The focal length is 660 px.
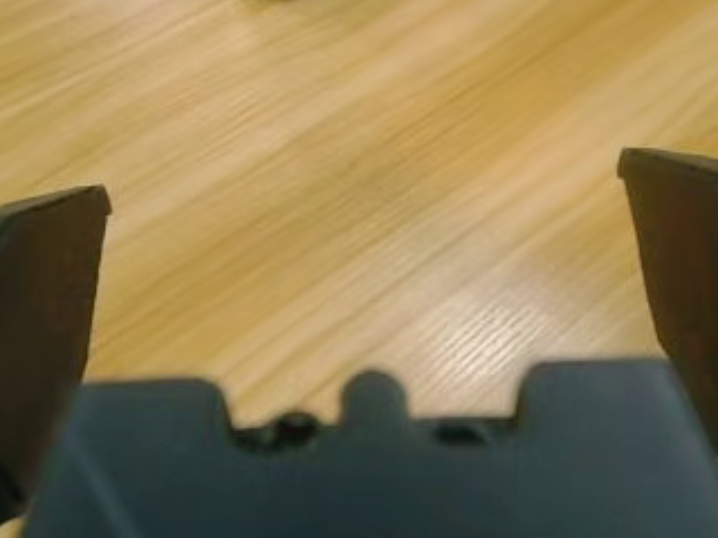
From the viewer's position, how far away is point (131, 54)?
1.166 feet

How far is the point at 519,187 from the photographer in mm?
365

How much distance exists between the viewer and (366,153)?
35.8cm

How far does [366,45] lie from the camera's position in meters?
0.382

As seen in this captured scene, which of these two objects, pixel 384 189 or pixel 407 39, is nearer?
pixel 384 189

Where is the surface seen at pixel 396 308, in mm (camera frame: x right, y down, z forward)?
(18, 19, 332)

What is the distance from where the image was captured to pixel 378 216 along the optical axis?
0.347m

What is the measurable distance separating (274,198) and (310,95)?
0.066 metres

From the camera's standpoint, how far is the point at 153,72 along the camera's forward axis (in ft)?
1.163

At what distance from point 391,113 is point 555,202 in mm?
103

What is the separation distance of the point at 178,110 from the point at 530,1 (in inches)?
9.02

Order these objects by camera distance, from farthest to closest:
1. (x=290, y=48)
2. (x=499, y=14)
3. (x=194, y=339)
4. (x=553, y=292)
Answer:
(x=499, y=14) > (x=290, y=48) > (x=553, y=292) > (x=194, y=339)

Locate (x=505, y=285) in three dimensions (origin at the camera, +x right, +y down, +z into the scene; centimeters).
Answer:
(7.6, 0.9, 34.5)

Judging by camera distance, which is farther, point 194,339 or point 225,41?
point 225,41

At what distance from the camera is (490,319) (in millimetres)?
338

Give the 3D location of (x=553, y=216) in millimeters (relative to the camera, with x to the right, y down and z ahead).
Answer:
(106, -29, 363)

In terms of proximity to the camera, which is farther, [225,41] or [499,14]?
[499,14]

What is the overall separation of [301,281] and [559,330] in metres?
0.133

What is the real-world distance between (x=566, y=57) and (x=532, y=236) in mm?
125

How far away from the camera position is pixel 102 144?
13.24 inches

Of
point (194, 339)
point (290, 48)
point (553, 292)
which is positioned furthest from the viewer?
point (290, 48)

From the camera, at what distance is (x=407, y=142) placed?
0.364m
